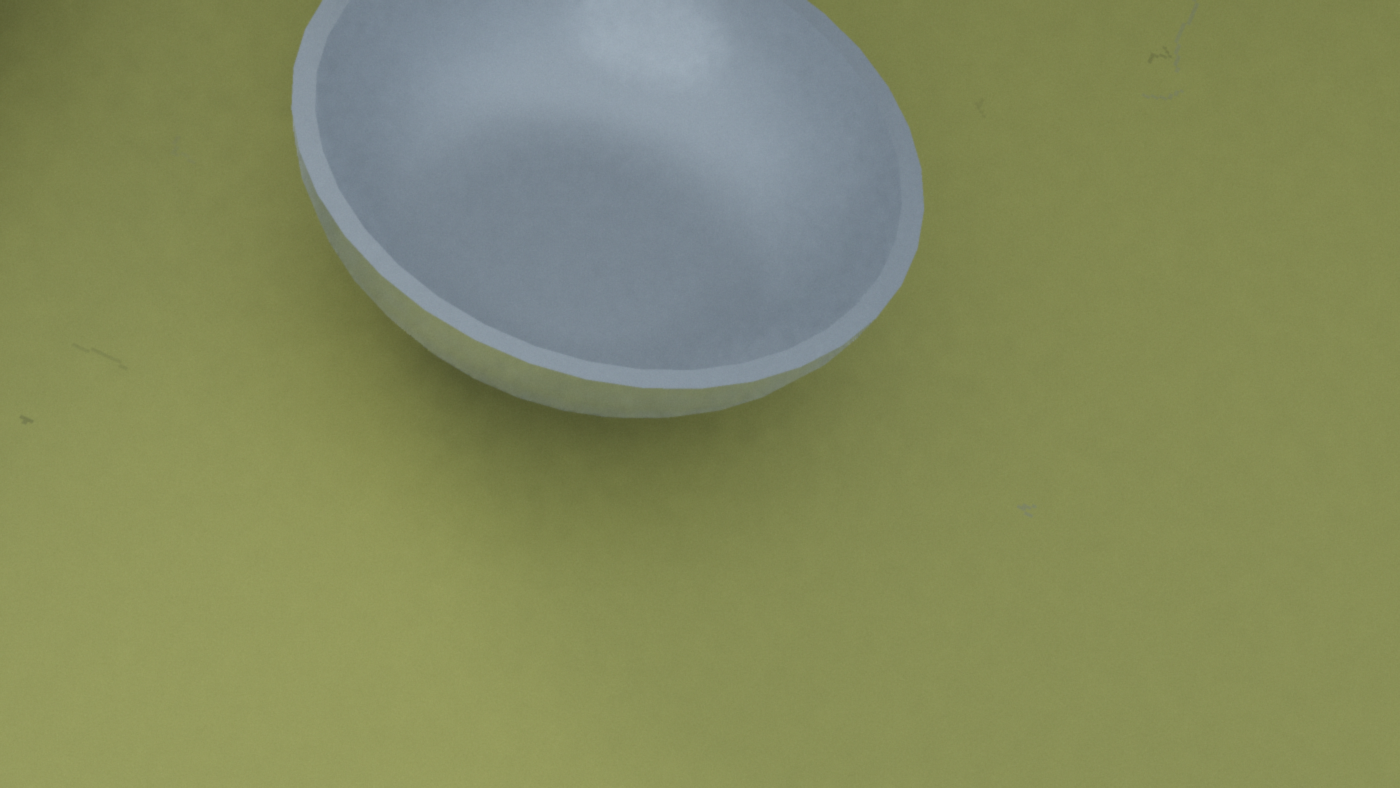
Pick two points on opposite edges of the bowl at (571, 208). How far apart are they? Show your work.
Actual size: about 8.1 cm
Opposite edges: (314, 208), (923, 208)
Size in the image = 923 - 314 = 609 px
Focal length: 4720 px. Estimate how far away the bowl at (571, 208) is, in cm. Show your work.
Distance from the camera = focal length * actual size / size in the image = 4720 * 8.1 / 609 = 62.8 cm
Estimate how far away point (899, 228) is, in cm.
60.7
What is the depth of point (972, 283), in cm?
64.0
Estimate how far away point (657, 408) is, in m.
0.585
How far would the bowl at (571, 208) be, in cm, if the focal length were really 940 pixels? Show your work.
Distance from the camera = focal length * actual size / size in the image = 940 * 8.1 / 609 = 12.5 cm
